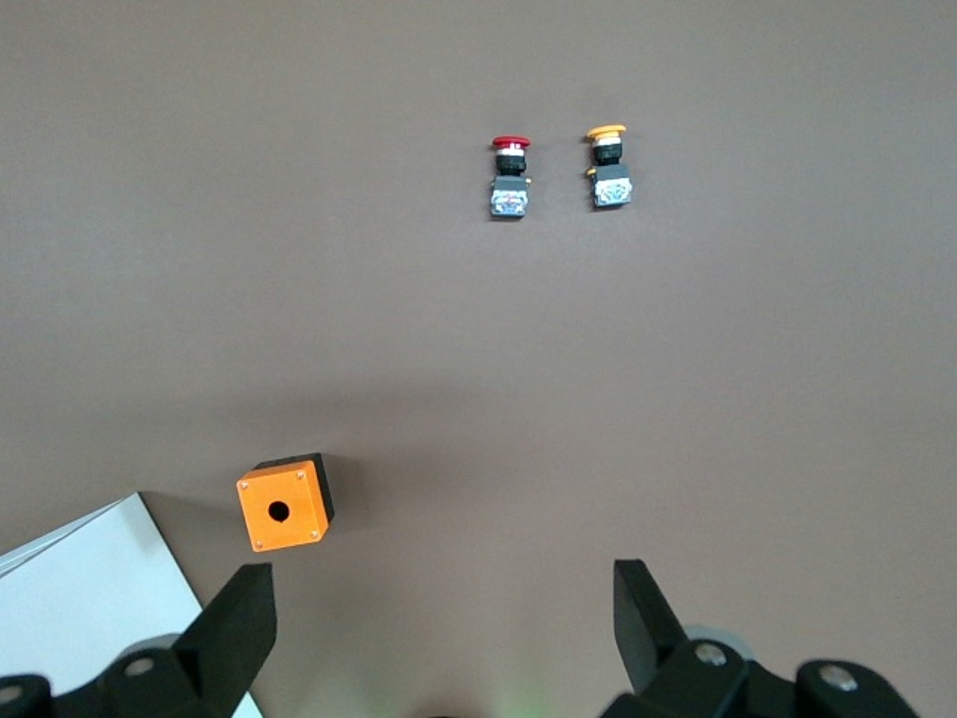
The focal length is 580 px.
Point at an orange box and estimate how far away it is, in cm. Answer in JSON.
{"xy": [284, 494], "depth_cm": 58.2}
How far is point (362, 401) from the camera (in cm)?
63.5
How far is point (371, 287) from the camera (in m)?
0.618
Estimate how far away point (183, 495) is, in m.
0.647
